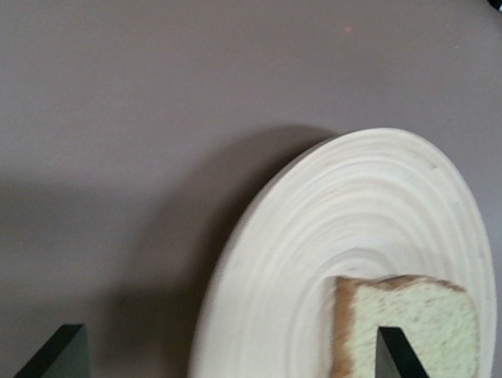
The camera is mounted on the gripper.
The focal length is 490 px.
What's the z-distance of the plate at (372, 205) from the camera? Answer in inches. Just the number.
14.1
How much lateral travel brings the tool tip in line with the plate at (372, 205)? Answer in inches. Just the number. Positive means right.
+3.6
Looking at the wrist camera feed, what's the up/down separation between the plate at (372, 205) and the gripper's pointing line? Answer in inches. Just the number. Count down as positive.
-0.8
